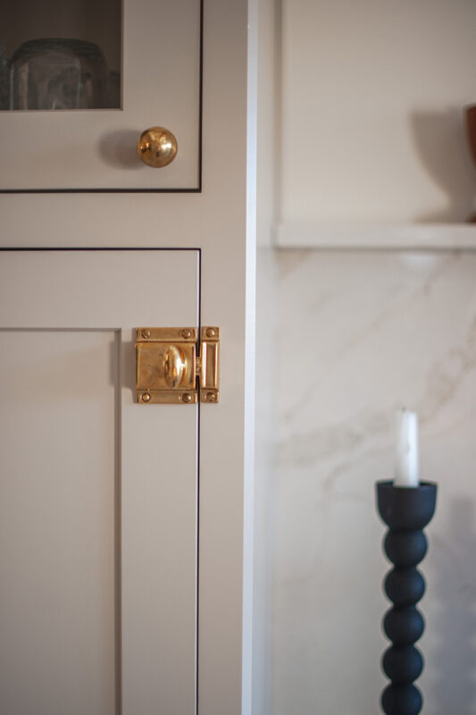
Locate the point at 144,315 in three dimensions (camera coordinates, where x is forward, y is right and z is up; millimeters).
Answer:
(437, -63, 28)

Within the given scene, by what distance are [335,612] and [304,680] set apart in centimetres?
9

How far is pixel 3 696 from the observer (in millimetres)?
453

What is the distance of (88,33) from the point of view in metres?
0.45

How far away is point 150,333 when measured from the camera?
0.43m

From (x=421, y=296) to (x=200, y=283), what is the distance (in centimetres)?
43

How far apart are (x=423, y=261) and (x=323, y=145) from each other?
0.19m

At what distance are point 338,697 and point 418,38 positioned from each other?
2.64 feet

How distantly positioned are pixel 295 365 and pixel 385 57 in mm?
387

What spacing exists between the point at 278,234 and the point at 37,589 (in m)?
0.47

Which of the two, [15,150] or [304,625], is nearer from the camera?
[15,150]

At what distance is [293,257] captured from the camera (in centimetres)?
79

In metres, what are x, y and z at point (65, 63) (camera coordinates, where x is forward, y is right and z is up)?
(0.45, -0.12, 0.21)

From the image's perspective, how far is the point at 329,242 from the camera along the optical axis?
2.48ft

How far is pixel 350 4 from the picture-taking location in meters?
0.79

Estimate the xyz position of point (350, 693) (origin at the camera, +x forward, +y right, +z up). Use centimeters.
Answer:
(80, 14, -41)

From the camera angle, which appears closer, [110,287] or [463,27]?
[110,287]

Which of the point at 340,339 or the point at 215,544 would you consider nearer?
the point at 215,544

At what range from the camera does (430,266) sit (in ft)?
2.58

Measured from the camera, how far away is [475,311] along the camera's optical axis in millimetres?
788

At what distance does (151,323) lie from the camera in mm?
435
